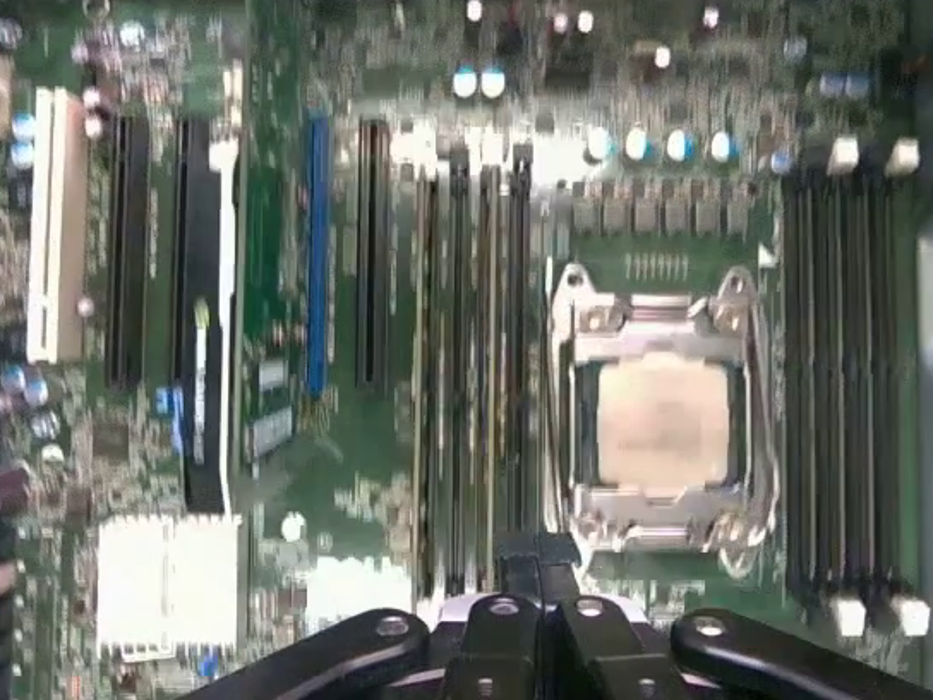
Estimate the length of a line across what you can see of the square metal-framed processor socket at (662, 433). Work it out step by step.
True size ≈ 8.4 cm
Opposite edges: (662, 549), (664, 295)
Size in the image = √((664 − 662)² + (549 − 295)²) = 254 px
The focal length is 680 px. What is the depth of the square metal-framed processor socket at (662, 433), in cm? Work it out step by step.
Distance from the camera = focal length × true size ÷ size in the image = 680 × 8.4 ÷ 254 = 22.5 cm
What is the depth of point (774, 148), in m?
0.234
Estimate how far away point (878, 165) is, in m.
0.220
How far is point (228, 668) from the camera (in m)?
0.221
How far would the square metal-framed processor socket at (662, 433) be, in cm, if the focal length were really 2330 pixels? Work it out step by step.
Distance from the camera = focal length × true size ÷ size in the image = 2330 × 8.4 ÷ 254 = 77.1 cm
